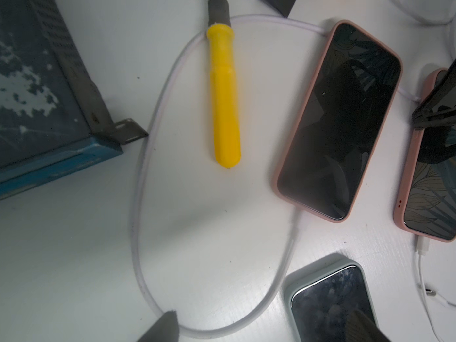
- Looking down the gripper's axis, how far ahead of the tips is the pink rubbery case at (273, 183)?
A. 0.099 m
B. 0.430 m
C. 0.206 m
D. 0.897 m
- A. 0.099 m
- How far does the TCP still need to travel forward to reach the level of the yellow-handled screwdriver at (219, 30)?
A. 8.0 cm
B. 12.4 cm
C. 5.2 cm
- B. 12.4 cm
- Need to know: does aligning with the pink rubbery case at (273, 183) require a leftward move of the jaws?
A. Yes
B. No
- B. No
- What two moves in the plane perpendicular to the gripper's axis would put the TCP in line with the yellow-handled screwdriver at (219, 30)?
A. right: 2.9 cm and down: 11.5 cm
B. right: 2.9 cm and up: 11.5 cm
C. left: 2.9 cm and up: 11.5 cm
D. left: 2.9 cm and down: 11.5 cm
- C. left: 2.9 cm and up: 11.5 cm
